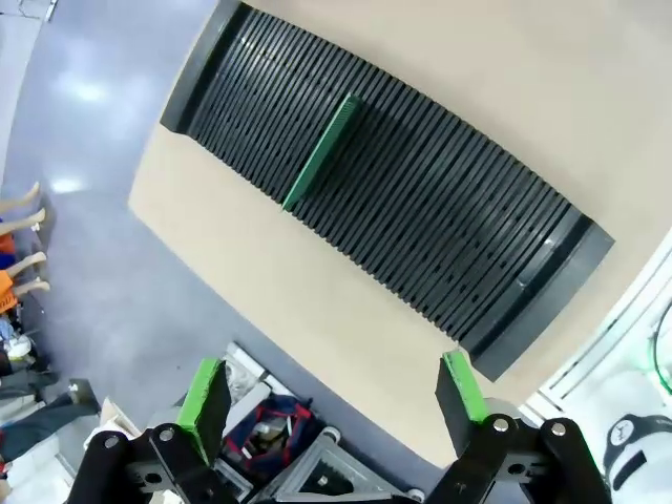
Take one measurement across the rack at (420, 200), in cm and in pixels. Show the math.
Actual span ≈ 17.9 cm
Edge pixels: (325, 240), (434, 101)
Span in the image = sqrt((434 - 325)^2 + (240 - 101)^2) = 177 px
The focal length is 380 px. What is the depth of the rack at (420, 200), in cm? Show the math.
Depth = focal length * actual span / span in the image = 380 * 17.9 / 177 = 38.4 cm
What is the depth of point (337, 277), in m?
0.414
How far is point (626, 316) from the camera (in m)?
0.436
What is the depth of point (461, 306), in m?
0.358
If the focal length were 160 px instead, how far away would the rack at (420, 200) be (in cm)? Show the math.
Depth = focal length * actual span / span in the image = 160 * 17.9 / 177 = 16.2 cm
